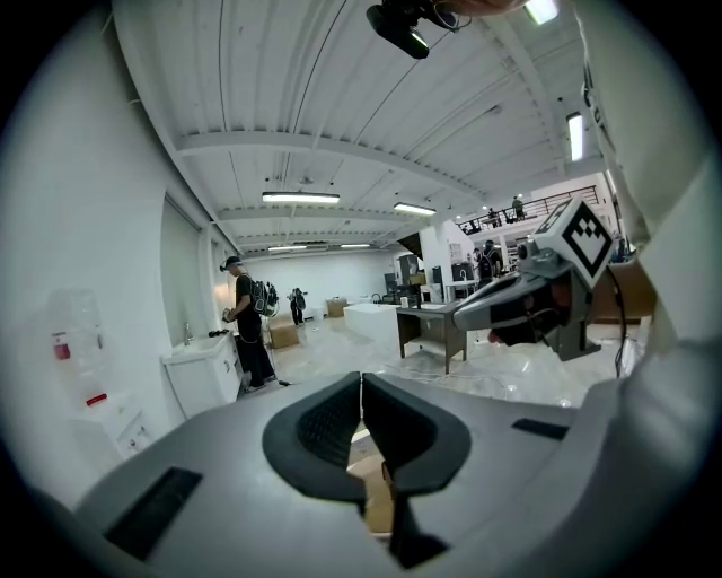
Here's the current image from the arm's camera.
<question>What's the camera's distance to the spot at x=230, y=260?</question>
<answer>1.92 m</answer>
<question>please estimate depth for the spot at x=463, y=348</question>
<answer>2.03 m</answer>
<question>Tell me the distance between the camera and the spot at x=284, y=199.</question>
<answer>2.38 m</answer>
